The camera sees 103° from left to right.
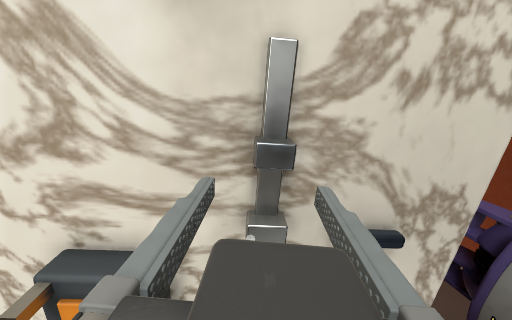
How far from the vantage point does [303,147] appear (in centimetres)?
24.8

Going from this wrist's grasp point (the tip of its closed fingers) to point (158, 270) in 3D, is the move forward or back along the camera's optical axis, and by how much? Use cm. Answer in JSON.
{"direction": "back", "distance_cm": 9.0}

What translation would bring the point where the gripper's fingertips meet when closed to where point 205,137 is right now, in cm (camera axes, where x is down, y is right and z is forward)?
(-5.1, -6.6, 7.3)

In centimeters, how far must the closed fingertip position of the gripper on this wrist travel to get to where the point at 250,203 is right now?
10.9

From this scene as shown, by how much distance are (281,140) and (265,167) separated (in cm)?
3.5

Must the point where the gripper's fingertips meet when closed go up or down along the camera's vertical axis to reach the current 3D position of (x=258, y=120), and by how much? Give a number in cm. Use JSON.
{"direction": "up", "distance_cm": 7.0}

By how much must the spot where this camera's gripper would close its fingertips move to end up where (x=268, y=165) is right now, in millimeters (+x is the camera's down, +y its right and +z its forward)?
(-19, 6, 51)

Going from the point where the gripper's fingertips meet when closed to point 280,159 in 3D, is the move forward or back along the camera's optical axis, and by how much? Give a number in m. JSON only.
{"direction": "forward", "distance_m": 0.049}

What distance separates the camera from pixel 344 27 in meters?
0.209

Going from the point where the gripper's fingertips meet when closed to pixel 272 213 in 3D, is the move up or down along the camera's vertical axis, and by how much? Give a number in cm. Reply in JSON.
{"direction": "down", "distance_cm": 4.3}

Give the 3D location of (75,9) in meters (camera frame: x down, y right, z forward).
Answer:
(-0.143, -0.171, 0.196)

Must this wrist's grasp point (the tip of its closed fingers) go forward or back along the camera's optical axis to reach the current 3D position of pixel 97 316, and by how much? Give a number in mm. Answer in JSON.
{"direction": "back", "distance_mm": 109}

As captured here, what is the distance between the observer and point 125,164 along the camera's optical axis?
0.247 metres

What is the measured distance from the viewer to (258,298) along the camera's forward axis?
1.34 inches

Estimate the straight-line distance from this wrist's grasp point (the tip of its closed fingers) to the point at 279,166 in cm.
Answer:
5.7

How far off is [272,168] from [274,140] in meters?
0.030

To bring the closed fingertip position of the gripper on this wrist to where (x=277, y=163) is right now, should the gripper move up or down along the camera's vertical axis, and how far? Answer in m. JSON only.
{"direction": "up", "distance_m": 0.021}

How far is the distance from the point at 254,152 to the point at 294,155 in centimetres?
4.2

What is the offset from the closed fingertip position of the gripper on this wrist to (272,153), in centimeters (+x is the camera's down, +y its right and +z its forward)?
(-3.2, 1.0, 4.7)

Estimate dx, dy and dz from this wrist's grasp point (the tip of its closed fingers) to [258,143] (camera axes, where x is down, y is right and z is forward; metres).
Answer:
(-0.042, -0.005, 0.043)
